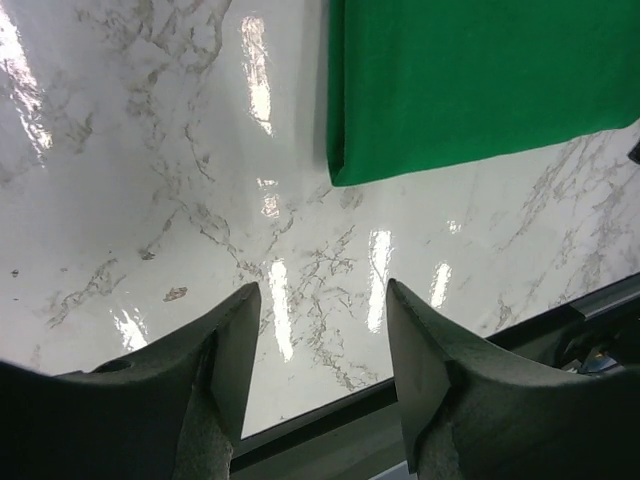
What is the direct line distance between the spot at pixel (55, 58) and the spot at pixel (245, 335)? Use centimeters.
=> 10.0 cm
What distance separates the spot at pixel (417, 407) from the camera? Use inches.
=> 3.9 in
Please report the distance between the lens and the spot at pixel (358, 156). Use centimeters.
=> 15.7 cm
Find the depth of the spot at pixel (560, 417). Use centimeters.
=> 4.4 cm
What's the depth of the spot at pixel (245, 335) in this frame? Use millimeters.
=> 120 mm
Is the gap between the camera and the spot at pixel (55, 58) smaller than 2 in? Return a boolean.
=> false
